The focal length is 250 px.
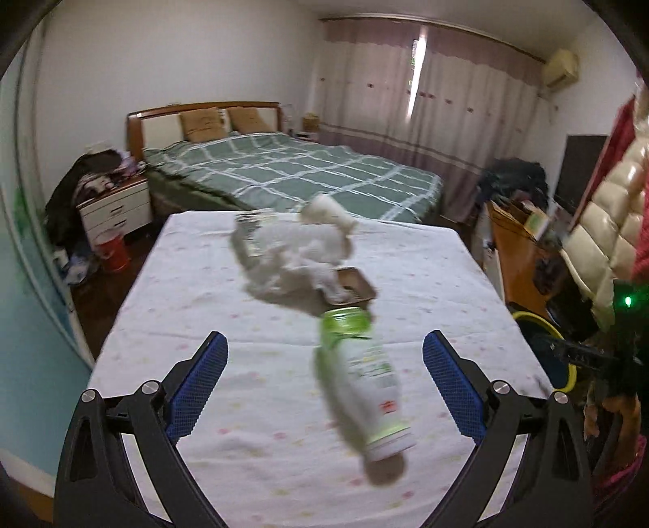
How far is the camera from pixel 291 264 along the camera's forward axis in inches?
12.48

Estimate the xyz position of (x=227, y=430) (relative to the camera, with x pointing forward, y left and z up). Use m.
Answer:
(0.172, 0.083, -0.141)

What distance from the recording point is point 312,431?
0.186 metres

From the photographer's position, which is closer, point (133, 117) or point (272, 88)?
point (133, 117)

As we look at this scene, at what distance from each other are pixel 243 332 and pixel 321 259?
0.472ft

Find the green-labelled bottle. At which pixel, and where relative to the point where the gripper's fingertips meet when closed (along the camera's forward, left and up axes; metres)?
(361, 381), offset (0.060, -0.032, -0.059)

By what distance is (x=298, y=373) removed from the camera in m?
0.235

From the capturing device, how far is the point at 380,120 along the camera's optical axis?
271.3 centimetres

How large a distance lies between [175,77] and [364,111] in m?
2.284

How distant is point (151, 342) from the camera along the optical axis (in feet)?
0.744

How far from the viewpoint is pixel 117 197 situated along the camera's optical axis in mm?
1244

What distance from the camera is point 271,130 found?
2.460 metres

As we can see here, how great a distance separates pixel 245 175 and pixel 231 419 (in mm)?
1355

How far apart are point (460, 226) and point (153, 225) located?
10.285ft

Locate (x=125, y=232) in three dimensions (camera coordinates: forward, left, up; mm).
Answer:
(1389, 1444, 254)

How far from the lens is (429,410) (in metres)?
0.210

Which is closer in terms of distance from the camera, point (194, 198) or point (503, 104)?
point (194, 198)

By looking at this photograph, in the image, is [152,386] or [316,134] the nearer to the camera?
[152,386]
